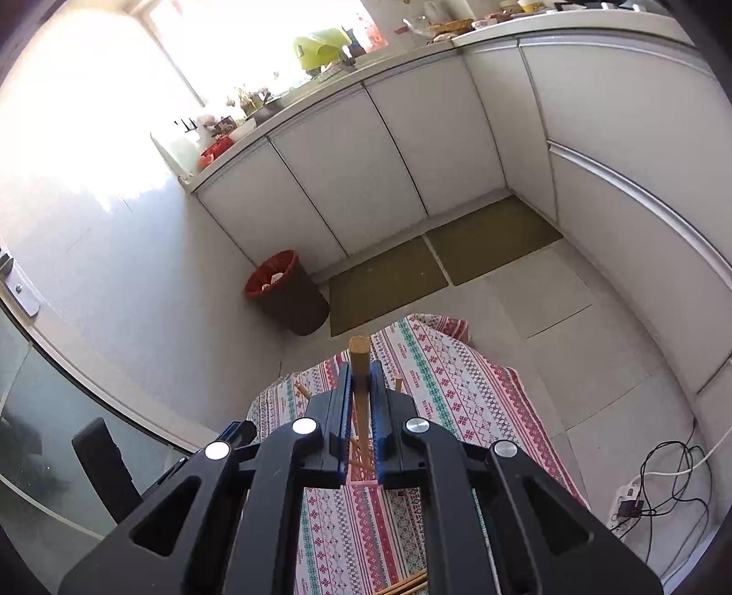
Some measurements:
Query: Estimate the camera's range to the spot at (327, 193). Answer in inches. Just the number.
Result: 42.2
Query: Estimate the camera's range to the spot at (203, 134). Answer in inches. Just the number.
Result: 45.9
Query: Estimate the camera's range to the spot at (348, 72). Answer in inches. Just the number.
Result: 40.0
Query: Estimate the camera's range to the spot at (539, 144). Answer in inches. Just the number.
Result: 25.5
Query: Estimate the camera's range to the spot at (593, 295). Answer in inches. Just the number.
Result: 25.9
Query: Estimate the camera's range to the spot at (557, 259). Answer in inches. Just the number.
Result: 32.1
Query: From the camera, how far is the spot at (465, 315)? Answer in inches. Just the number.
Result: 34.7
